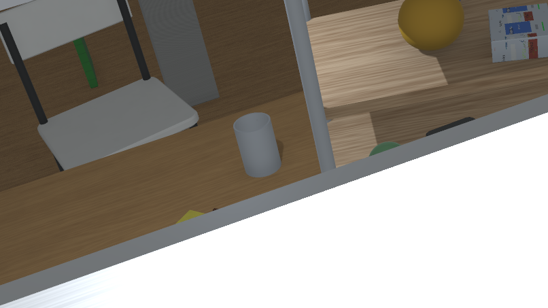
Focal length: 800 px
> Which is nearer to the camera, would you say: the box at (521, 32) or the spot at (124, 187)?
the box at (521, 32)
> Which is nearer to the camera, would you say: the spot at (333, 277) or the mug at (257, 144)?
the spot at (333, 277)
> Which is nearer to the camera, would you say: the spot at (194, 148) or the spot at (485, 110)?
the spot at (485, 110)
